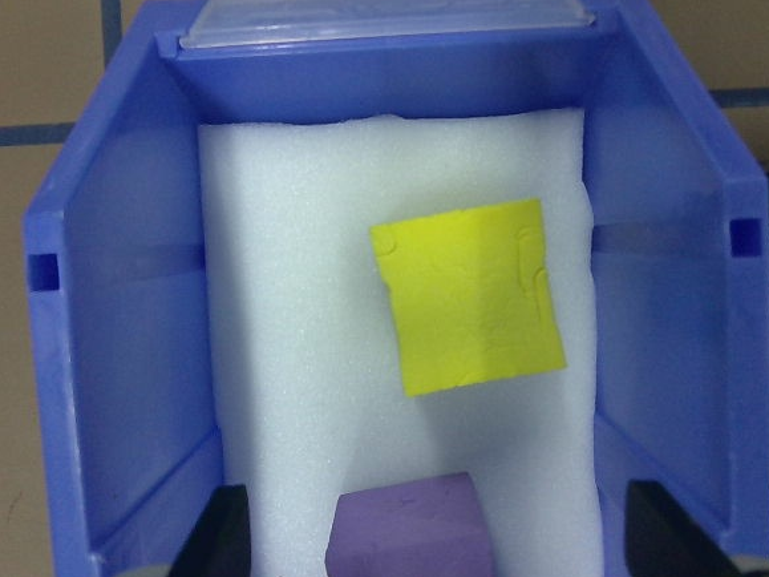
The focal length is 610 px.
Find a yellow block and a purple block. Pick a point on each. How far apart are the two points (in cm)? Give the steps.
Yellow block: pixel (469, 297), depth ~ 21.4 cm
Purple block: pixel (416, 535), depth ~ 22.7 cm
Gap in the image plane ~ 9.0 cm
Depth gap = 22.7 - 21.4 = 1.3 cm
Total distance = sqrt(gap in the image plane**2 + depth gap**2) = sqrt(9.0**2 + 1.3**2) = 9.1 cm
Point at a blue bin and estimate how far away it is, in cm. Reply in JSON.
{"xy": [102, 356], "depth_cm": 18.9}
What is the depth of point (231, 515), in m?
0.13
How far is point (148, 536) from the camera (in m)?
0.21
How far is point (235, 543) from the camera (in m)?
0.13
